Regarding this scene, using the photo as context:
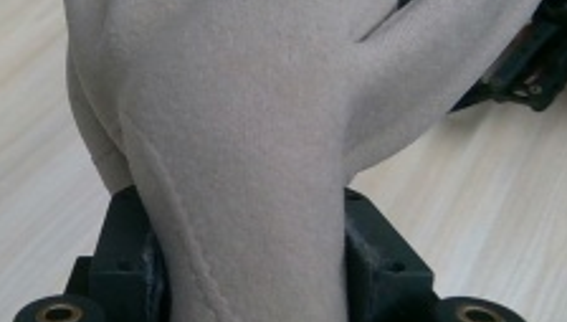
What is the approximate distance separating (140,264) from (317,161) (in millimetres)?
30

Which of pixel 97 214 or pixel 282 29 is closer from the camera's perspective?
pixel 282 29

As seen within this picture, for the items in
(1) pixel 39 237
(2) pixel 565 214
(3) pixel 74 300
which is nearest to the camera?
(3) pixel 74 300

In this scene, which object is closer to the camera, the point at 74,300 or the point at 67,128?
the point at 74,300

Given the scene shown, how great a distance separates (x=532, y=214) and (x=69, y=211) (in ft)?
0.947

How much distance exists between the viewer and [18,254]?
27.3 cm

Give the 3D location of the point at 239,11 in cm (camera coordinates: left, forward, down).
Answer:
(0.7, 8.5, -2.3)

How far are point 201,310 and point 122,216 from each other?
0.023 m

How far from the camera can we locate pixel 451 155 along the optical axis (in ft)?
1.264

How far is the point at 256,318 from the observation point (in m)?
0.077

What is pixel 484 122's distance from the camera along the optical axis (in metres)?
0.407

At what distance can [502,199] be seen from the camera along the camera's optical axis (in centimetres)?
37.9

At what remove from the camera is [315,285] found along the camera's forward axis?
0.081 metres

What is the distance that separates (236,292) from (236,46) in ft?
0.119

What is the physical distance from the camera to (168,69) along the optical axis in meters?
0.081

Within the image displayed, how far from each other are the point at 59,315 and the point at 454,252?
0.312 m

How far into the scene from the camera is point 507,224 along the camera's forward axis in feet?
1.213

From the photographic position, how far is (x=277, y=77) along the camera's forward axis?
0.275 ft

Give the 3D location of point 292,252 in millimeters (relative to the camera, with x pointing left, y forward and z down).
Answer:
(-1, 80, 13)

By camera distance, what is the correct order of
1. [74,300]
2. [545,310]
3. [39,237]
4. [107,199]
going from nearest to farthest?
1. [74,300]
2. [39,237]
3. [107,199]
4. [545,310]

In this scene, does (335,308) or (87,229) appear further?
(87,229)

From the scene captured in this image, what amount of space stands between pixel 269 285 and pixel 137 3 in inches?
1.95

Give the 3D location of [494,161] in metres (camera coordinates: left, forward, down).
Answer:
(-0.137, 0.392, 0.001)
